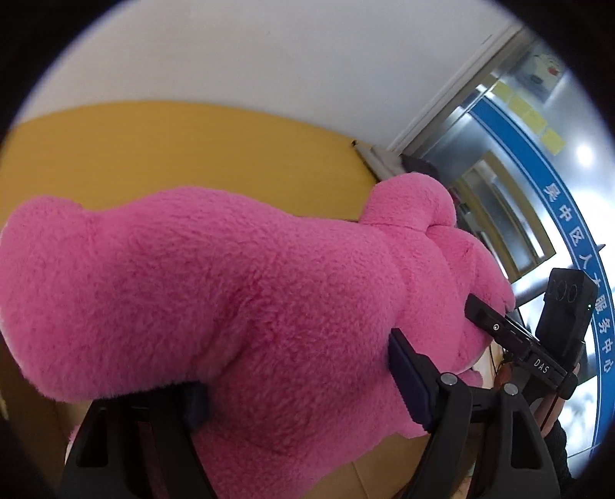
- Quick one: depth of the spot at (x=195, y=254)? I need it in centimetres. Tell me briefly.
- The depth of the spot at (x=195, y=254) is 6.1 cm.
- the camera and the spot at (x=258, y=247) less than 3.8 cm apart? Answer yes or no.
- no
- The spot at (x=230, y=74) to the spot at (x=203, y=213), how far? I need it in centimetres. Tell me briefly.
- The real-world distance between the spot at (x=230, y=74) and the spot at (x=203, y=213) is approximately 48.6 cm.
